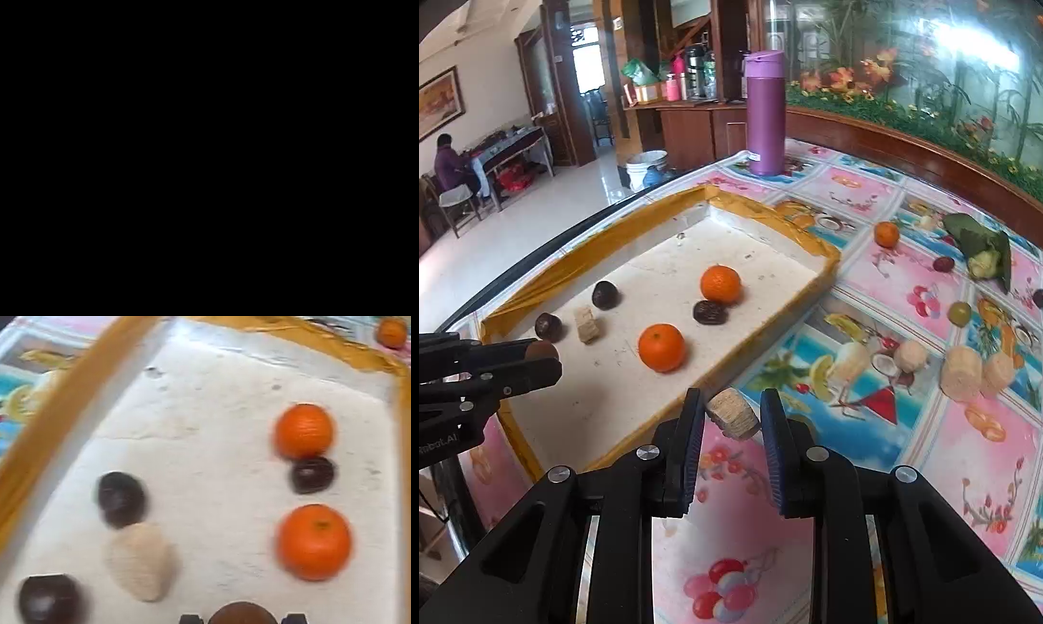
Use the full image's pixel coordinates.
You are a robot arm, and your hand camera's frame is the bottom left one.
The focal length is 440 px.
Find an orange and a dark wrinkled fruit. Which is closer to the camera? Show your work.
Orange: at (313, 540), depth ≈ 18.8 cm
Dark wrinkled fruit: at (313, 474), depth ≈ 23.1 cm
Compare the depths: 18.8 < 23.1
Closer to the camera: orange
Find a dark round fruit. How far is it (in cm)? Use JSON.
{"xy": [51, 605], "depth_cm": 15.3}
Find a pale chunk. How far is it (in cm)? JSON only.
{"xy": [141, 559], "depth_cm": 17.0}
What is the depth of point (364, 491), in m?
0.248
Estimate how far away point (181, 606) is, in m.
0.185
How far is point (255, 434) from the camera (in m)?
0.262
